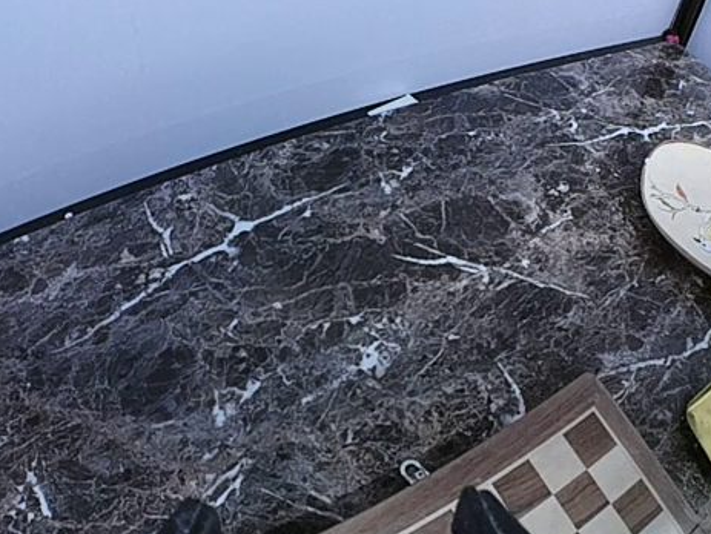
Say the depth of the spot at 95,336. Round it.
15 inches

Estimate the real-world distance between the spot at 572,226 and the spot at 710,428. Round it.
9 inches

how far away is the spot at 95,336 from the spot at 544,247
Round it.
15 inches

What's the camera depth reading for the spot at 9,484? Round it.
12 inches

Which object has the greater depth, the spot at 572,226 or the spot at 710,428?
The spot at 572,226

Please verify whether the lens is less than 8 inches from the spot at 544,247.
No

